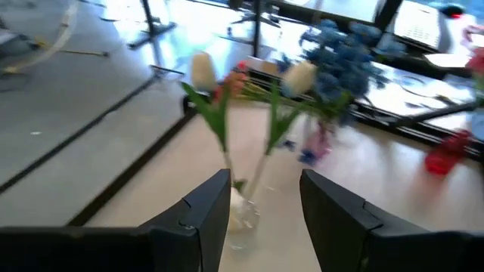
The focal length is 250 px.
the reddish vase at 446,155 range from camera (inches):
22.3
